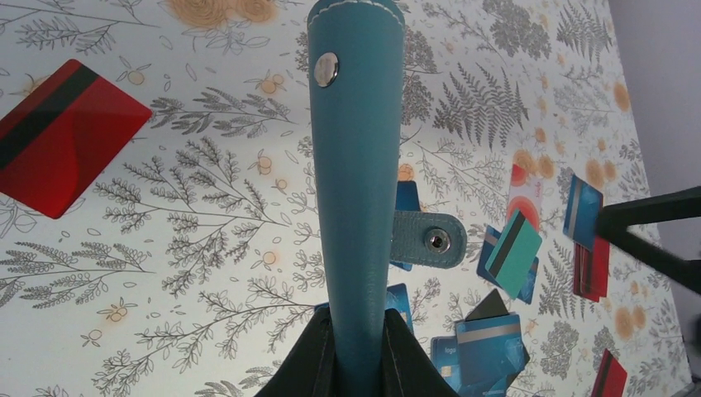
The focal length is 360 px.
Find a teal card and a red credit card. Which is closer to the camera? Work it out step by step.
Teal card: at (514, 252), depth ≈ 37.8 cm
Red credit card: at (69, 127), depth ≈ 21.1 cm
Compare the depths: 21.1 < 37.8
Closer to the camera: red credit card
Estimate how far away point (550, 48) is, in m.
0.480
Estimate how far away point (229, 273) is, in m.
0.241
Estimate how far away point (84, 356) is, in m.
0.197
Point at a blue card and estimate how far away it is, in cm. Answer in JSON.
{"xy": [585, 203], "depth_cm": 45.8}
